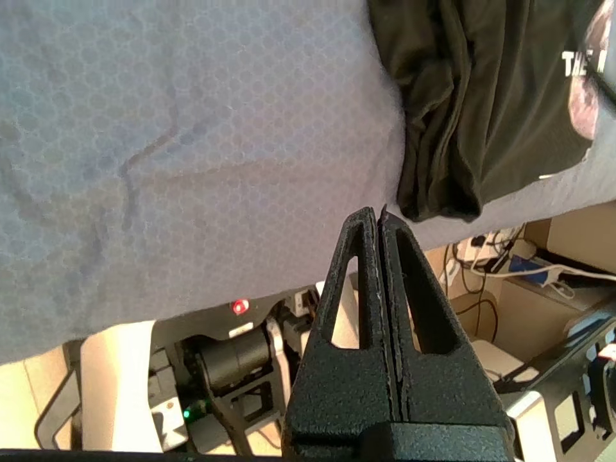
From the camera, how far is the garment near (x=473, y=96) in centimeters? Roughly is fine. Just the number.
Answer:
26
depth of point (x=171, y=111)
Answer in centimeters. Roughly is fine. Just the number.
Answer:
20
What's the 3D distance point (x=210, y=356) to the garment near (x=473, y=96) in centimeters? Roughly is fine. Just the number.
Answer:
59
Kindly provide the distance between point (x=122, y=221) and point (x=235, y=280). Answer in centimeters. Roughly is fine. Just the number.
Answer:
9
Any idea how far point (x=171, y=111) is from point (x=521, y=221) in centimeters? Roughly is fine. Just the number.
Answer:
41
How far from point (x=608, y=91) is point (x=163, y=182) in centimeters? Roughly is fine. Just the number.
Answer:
46
